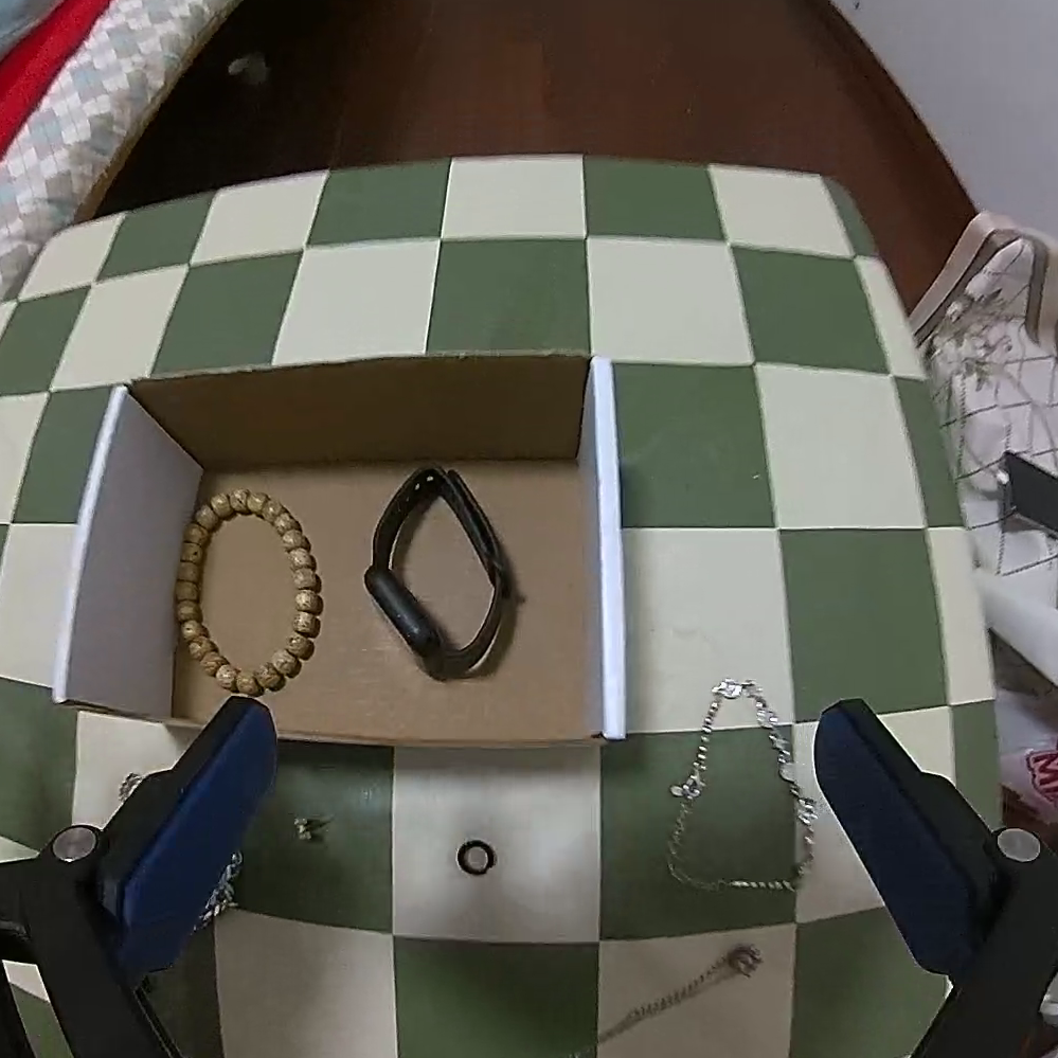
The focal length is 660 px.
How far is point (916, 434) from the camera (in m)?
0.273
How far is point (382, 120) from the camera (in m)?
1.006
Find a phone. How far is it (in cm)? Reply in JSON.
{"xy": [1034, 492], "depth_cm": 50.9}
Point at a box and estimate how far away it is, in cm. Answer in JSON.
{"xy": [327, 435], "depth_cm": 24.2}
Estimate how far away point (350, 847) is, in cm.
21.0
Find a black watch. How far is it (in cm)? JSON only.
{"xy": [398, 603], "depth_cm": 20.9}
